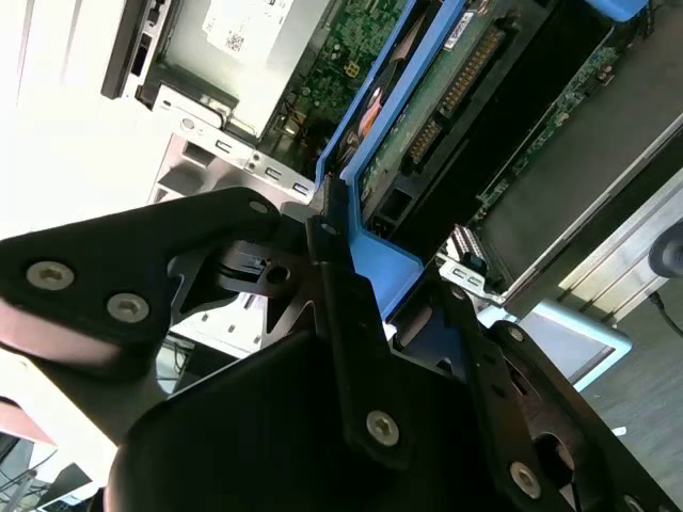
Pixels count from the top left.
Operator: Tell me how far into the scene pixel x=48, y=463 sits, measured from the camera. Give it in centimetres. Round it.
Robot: That's 194 centimetres.
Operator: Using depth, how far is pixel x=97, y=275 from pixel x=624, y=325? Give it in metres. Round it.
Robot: I'd say 1.99 metres.
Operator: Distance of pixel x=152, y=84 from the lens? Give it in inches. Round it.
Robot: The depth is 11 inches.
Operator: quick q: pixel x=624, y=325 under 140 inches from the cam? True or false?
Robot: True
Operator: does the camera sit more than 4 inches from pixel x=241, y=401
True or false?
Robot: False
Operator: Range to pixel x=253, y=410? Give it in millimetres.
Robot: Roughly 65 millimetres from the viewpoint.
